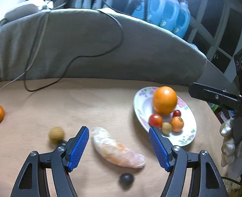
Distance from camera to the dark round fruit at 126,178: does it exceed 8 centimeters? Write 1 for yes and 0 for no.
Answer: 1
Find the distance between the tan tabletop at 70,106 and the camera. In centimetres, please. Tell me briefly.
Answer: 20.4 centimeters.
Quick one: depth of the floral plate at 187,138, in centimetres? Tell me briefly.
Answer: Around 18.4 centimeters.
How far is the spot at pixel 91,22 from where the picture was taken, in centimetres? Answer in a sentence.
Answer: The camera is 17.9 centimeters from the spot at pixel 91,22.
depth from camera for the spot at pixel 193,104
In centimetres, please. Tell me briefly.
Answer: 33.3 centimeters, roughly.
